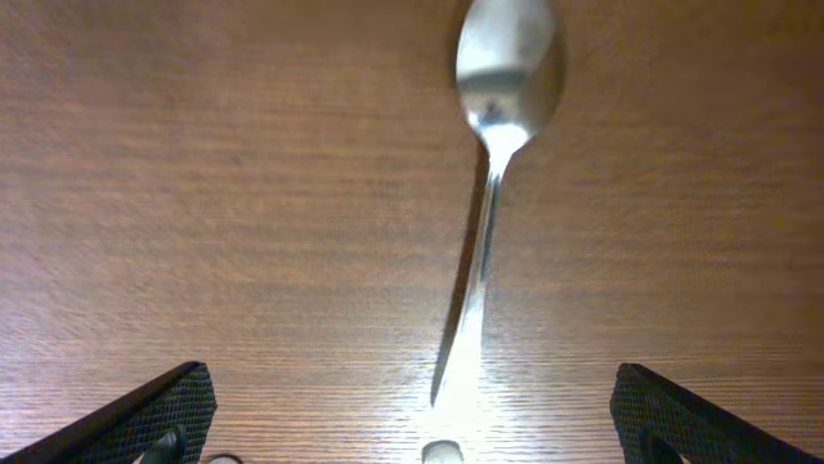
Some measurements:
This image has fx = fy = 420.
**To point my fingers straight at the spoon at (x=510, y=45), up or down in my image?**
Up

**How far must the arm move sideways so the gripper is aligned with the spoon at (x=510, y=45)? Report lengths in inches.**
1.4 inches right

**Would the gripper still be short of the spoon at (x=510, y=45) after advancing 9 inches in the direction it points? Return a boolean.**
False

